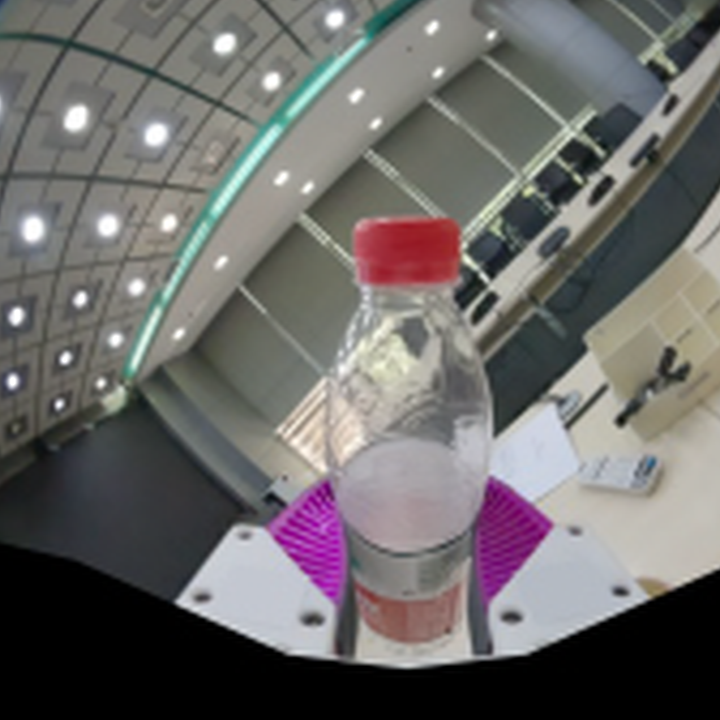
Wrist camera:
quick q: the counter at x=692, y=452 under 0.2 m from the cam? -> no
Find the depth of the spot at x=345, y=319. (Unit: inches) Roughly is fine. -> 209 in
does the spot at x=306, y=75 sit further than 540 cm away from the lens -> no
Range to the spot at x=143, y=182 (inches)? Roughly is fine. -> 82 in
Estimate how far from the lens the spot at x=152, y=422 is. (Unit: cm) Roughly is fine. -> 453 cm
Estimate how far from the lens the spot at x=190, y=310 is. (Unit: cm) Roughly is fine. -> 445 cm
